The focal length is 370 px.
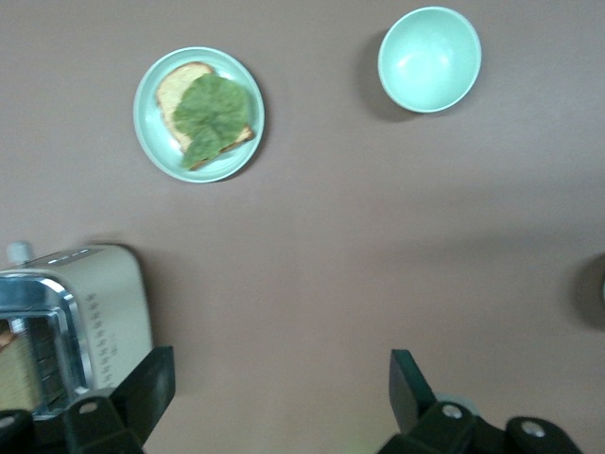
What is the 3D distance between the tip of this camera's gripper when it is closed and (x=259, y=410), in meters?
0.570

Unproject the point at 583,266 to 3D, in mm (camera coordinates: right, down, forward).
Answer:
(444, 56, 579)

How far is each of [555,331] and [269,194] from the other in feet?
1.714

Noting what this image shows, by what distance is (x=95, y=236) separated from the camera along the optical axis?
62.5 centimetres

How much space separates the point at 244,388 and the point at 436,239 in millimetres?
424

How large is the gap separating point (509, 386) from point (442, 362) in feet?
0.398

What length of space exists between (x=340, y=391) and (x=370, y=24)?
23.63 inches

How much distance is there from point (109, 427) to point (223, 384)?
61.6 cm

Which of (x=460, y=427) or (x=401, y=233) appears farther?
(x=401, y=233)

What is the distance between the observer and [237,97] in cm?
54.1

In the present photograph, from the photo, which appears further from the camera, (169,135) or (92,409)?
(169,135)

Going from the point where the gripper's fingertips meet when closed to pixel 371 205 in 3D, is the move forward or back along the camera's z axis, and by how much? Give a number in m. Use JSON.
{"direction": "forward", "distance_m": 0.420}

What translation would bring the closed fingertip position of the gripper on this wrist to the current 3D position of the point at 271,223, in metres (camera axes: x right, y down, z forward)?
(-0.045, -0.074, 0.437)

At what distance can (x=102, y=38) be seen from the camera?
1.861ft

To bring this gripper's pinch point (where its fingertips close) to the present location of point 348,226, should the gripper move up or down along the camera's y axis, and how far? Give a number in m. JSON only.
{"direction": "up", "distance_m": 0.070}

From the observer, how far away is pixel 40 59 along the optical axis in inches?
22.77

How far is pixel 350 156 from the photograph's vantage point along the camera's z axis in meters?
0.574

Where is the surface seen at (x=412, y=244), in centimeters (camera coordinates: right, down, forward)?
(17.3, 2.2, 59.1)

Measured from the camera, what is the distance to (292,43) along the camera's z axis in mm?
552

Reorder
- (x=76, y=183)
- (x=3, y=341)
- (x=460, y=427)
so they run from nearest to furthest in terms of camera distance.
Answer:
(x=460, y=427), (x=3, y=341), (x=76, y=183)

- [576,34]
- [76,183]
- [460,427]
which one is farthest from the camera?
[76,183]

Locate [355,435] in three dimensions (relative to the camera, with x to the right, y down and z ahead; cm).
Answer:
(9.1, 37.0, 65.9)

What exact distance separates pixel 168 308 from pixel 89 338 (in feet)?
0.557

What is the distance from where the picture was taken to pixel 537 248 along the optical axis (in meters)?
0.579

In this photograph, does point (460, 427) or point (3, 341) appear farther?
point (3, 341)

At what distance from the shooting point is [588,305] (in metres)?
0.590

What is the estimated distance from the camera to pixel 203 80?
0.540 m
